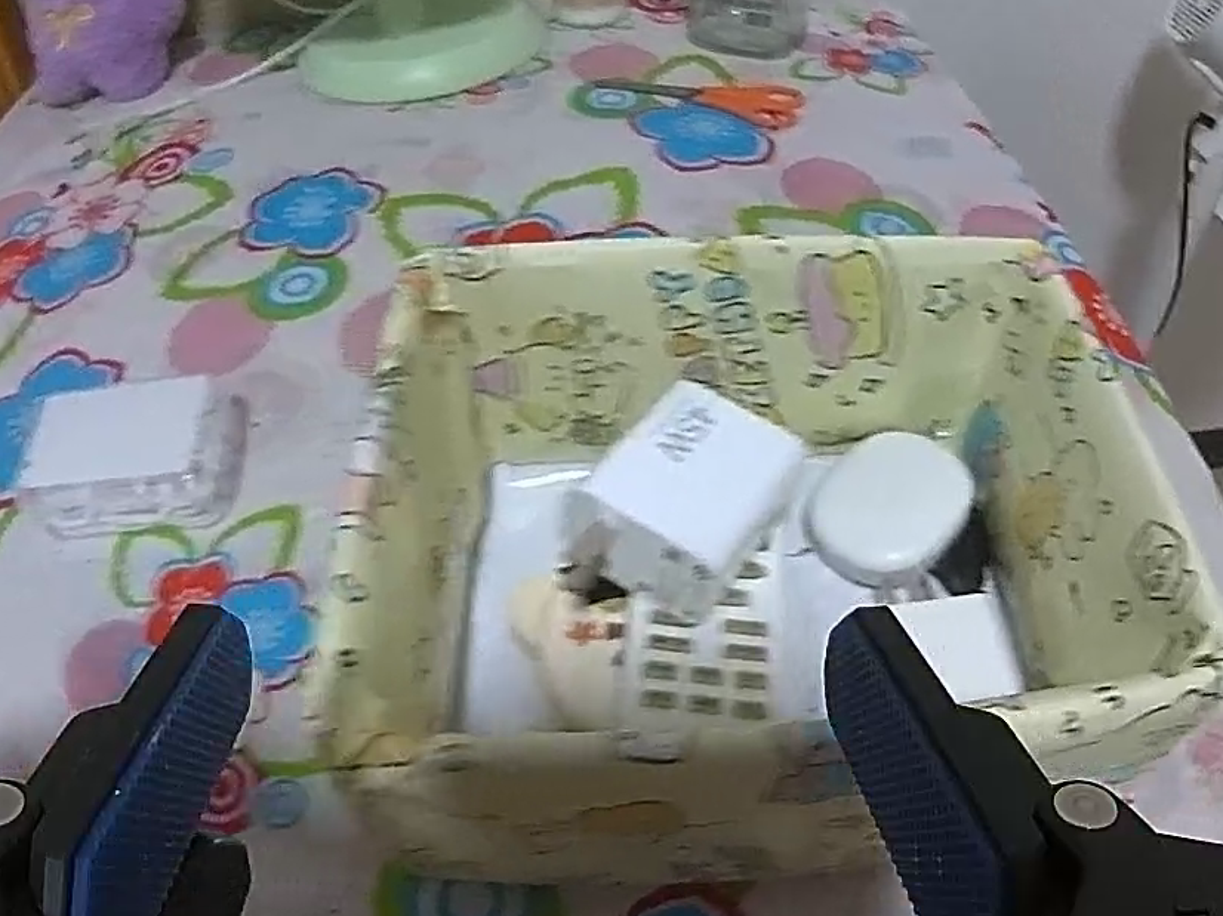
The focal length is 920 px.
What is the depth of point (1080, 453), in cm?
21.5
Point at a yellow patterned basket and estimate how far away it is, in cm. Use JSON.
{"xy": [513, 351], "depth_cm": 28.1}
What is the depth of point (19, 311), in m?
0.437
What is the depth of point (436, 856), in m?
0.195
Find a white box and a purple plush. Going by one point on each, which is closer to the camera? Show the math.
White box: pixel (693, 486), depth ≈ 23.7 cm
Purple plush: pixel (101, 5), depth ≈ 57.1 cm
Comparison: 23.7 < 57.1
Closer to the camera: white box
